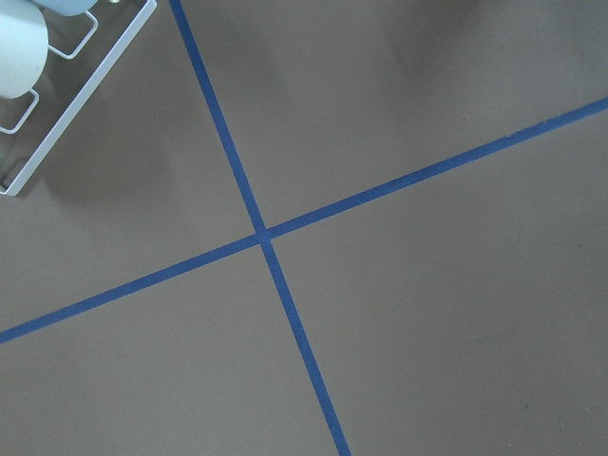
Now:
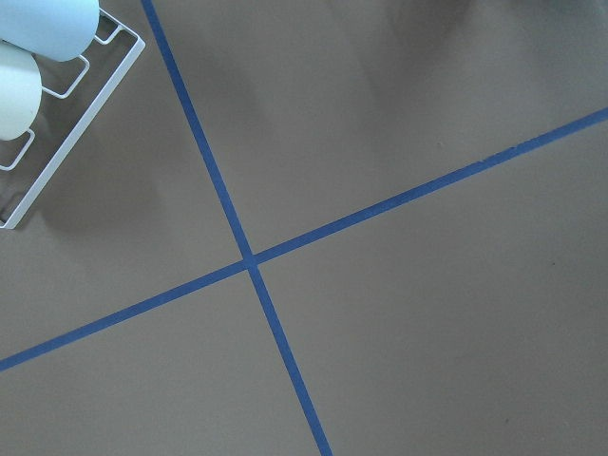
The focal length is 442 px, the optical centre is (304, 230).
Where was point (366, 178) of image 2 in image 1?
[387, 151]
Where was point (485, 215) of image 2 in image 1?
[511, 193]
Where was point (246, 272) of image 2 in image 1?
[259, 246]
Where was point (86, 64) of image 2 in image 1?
[95, 23]
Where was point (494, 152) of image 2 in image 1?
[522, 128]
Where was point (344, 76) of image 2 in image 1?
[366, 43]
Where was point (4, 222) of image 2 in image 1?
[5, 189]
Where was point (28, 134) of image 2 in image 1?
[31, 95]
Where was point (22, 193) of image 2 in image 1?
[24, 158]
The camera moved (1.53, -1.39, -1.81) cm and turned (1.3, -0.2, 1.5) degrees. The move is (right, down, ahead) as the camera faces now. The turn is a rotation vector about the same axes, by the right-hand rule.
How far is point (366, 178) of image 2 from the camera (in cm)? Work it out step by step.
Match in image 1: (387, 151)
Lens distortion: small
Corrected for the turn = (387, 151) rotated by (-1.3, 0.2, -1.5) degrees = (386, 159)
Shift in x = 386 - 366 = 20 px
Pixels from centre = 386 - 304 = 82 px
Depth = (focal length * move right - pixels from centre * move ahead) / shift = (442 * 1.53 - 82 * (-1.81)) / 20 = (676.26 - (-148.42)) / 20 = 824.68 / 20 = 41.2 cm
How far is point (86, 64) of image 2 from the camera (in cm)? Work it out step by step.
Match in image 1: (95, 23)
Lens distortion: small
Corrected for the turn = (95, 23) rotated by (-1.3, 0.2, -1.5) degrees = (94, 41)
Shift in y = 41 - 64 = -23 px
Pixels from centre = 41 - 230 = -189 px
Depth = (focal length * move down - pixels from centre * move ahead) / shift = (442 * (-1.39) - (-189) * (-1.81)) / (-23) = (-614.38 - 342.09) / (-23) = -956.47 / (-23) = 41.6 cm
